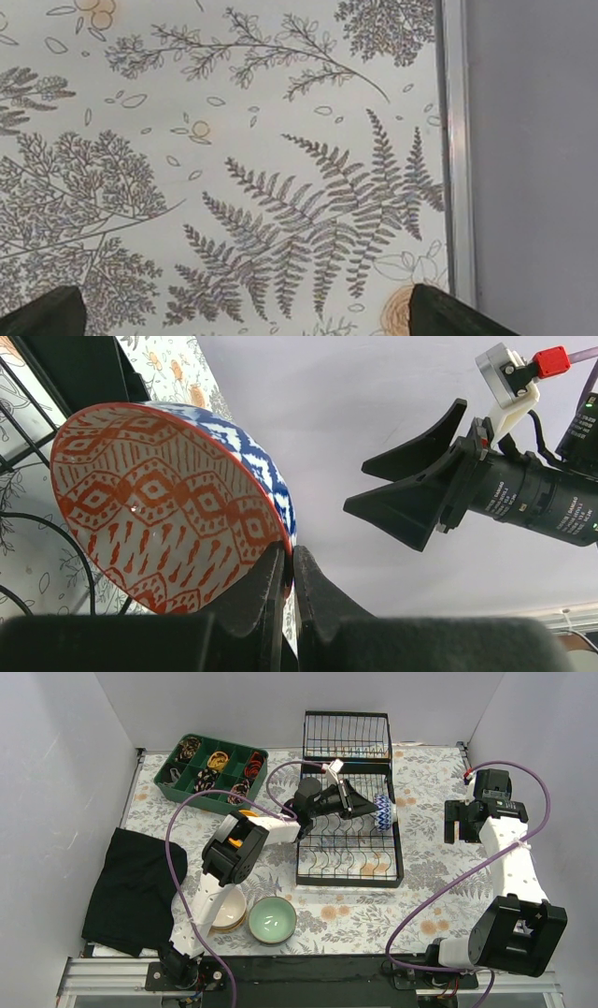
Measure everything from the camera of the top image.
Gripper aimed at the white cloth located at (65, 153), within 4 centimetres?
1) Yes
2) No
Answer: 2) No
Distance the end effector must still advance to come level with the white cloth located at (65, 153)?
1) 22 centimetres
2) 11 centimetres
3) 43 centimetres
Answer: 2) 11 centimetres
